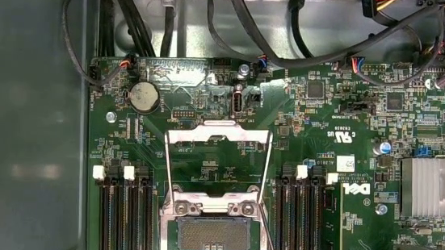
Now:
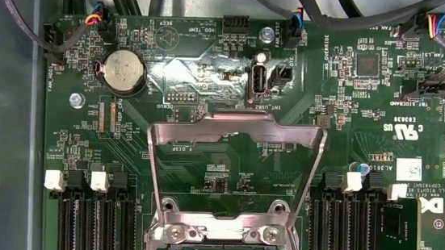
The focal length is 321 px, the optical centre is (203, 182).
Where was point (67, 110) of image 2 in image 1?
[104, 123]
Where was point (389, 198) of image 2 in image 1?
[327, 183]
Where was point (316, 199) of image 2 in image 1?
[278, 184]
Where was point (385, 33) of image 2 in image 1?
[328, 67]
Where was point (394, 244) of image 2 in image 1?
[330, 214]
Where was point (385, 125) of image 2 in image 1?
[328, 132]
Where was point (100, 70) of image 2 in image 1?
[128, 96]
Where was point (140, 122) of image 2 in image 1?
[155, 131]
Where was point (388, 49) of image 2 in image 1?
[330, 79]
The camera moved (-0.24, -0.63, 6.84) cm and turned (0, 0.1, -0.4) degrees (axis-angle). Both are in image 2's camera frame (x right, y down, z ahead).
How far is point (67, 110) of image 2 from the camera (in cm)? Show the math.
Match in image 1: (104, 123)
Lens distortion: small
Without the rotation = (104, 123) rotated by (0, -0.1, 0.4) degrees = (104, 122)
Parallax in x = 104 - 67 = 37 px
Pixels from centre = 104 - 203 = -99 px
Depth = (focal length · move right - pixels from centre · move ahead) / parallax = (321 · (-0.24) - (-99) · 6.84) / 37 = (-77.04 - (-677.16)) / 37 = 600.12 / 37 = 16.2 cm
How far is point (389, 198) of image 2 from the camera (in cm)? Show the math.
Match in image 1: (327, 183)
Lens distortion: small
Without the rotation = (327, 183) rotated by (0, -0.1, 0.4) degrees = (326, 184)
Parallax in x = 326 - 389 = -63 px
Pixels from centre = 326 - 203 = 123 px
Depth = (focal length · move right - pixels from centre · move ahead) / parallax = (321 · (-0.24) - 123 · 6.84) / (-63) = (-77.04 - 841.32) / (-63) = -918.36 / (-63) = 14.6 cm
